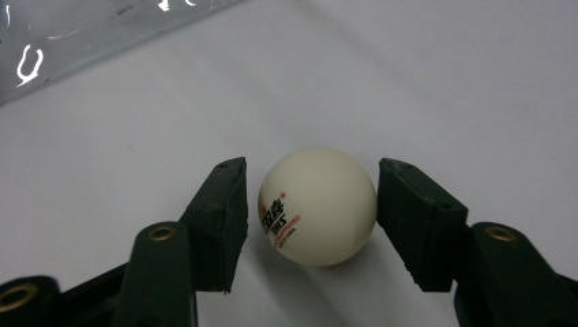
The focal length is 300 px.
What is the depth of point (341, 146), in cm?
13.6
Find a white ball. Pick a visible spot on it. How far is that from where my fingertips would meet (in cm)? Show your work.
Where the fingertips would meet: at (311, 180), depth ≈ 11.2 cm
White ball: at (318, 199), depth ≈ 7.6 cm
Ahead = object depth - fingertip depth = 7.6 - 11.2 = -3.6 cm
Right of the fingertips ≈ -0.1 cm
Down from the fingertips ≈ 0.3 cm
Total distance = √(ahead² + right² + down²) = √((-3.6)² + (-0.1)² + 0.3²) = 3.6 cm
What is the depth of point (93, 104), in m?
0.146
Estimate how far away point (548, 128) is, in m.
0.142
